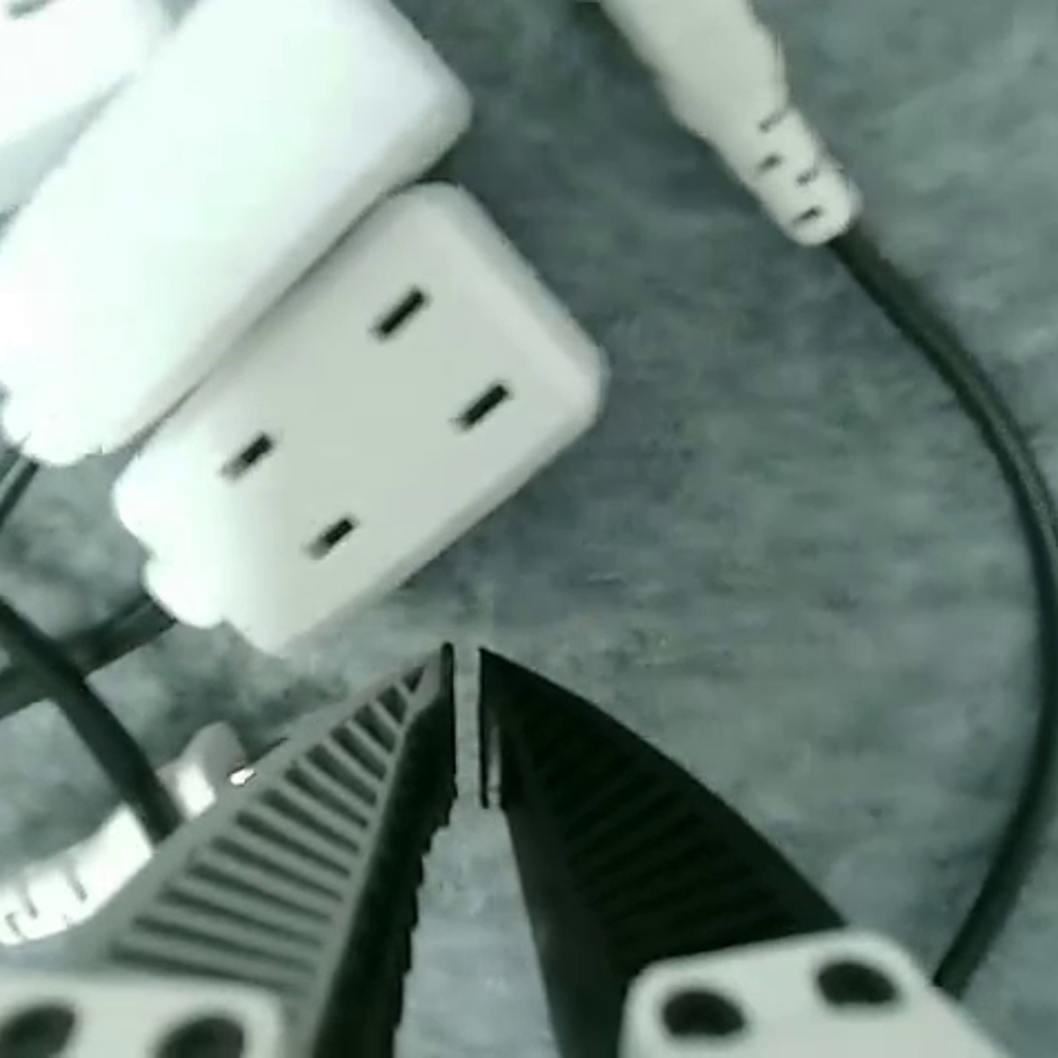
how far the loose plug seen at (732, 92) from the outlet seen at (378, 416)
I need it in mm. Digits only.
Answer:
44
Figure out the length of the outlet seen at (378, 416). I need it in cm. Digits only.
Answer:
5.0
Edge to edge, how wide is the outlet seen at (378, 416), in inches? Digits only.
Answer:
1.1
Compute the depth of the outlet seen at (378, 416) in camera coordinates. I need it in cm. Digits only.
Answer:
9.5
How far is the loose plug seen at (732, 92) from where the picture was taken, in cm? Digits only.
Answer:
9.2
